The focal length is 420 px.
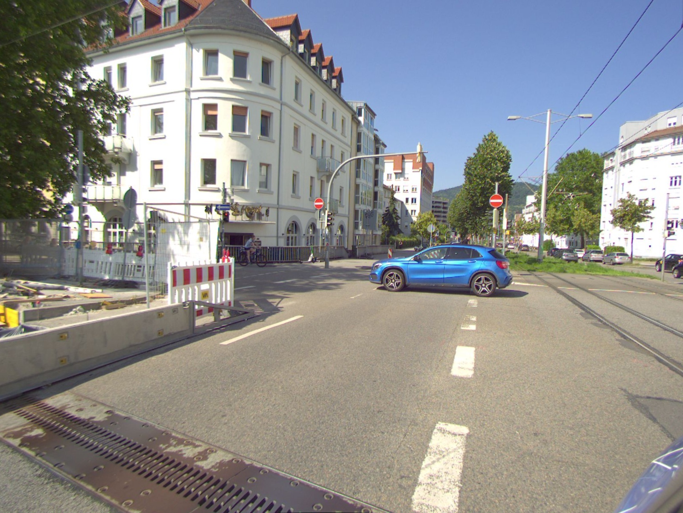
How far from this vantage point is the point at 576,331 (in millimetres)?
7576

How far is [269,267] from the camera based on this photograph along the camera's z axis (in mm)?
22240

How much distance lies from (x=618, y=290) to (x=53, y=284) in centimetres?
1767

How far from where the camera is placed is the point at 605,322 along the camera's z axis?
859cm

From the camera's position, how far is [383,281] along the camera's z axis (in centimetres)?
1361

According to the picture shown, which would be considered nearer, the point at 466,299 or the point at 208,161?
the point at 466,299

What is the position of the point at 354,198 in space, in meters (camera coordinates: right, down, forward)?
(1.37, -6.22, 46.90)

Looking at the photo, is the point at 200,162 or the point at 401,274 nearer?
the point at 401,274

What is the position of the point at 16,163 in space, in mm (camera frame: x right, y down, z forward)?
(-11057, -3024, 13932)

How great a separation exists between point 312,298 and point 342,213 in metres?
32.2

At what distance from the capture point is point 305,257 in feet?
88.4

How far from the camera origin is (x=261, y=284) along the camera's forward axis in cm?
1453

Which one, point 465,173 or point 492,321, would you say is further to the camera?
point 465,173

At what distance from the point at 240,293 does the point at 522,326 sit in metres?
7.30

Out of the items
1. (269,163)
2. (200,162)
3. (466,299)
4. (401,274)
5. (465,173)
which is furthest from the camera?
(465,173)

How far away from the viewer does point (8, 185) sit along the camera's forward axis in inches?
594

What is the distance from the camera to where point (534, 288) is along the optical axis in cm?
1479

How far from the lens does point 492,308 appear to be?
10046 mm

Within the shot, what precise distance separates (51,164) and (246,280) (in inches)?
277

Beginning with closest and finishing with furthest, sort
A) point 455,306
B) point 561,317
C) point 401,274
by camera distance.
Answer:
1. point 561,317
2. point 455,306
3. point 401,274

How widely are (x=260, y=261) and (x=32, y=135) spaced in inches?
510

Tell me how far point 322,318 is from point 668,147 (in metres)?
71.6

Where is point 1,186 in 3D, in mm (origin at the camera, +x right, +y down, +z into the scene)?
(-11961, -2363, 14418)
